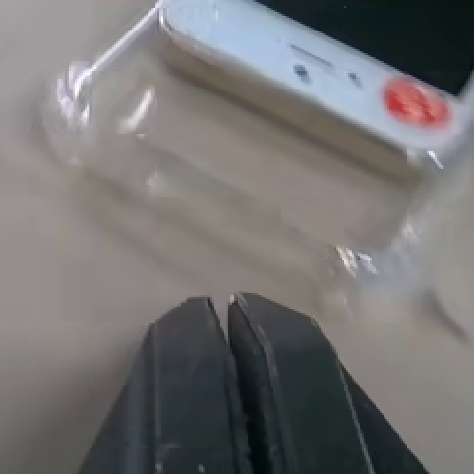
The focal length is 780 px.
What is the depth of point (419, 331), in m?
0.109
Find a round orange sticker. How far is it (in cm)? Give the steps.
Pixel: (415, 105)
Endpoints: (384, 89), (449, 121)
Apparent size = sqrt((449 - 384)**2 + (121 - 89)**2) = 72 px
Actual size ~ 1.2 cm
Distance = focal length * actual size / apparent size = 780 * 1.2 / 72 = 13.0 cm
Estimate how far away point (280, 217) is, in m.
0.119
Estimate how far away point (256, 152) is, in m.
0.126
